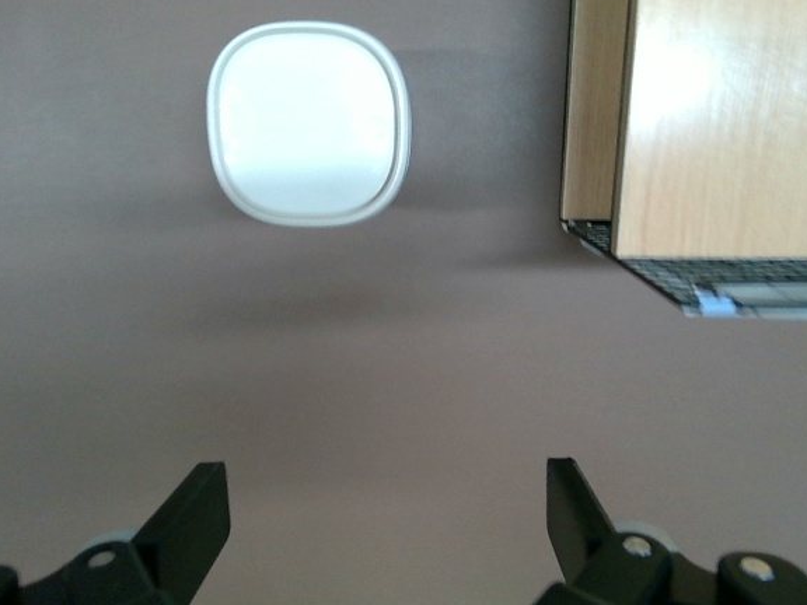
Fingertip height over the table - 349 mm
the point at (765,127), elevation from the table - 158 mm
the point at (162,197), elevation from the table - 0 mm
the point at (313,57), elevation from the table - 120 mm
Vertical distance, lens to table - 485 mm
